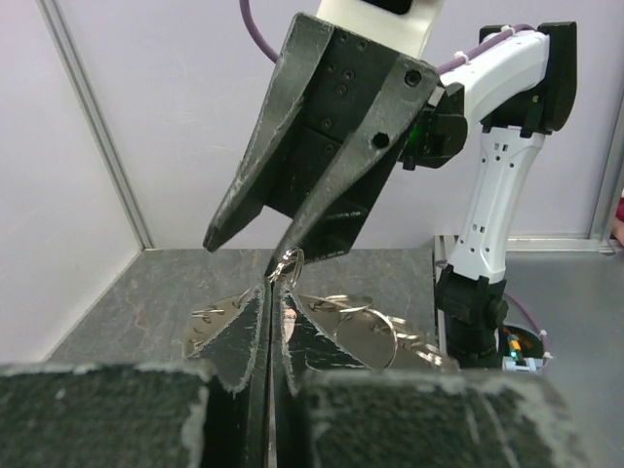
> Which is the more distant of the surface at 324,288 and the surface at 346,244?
surface at 324,288
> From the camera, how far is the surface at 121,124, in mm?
923
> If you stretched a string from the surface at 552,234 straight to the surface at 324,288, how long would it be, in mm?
465
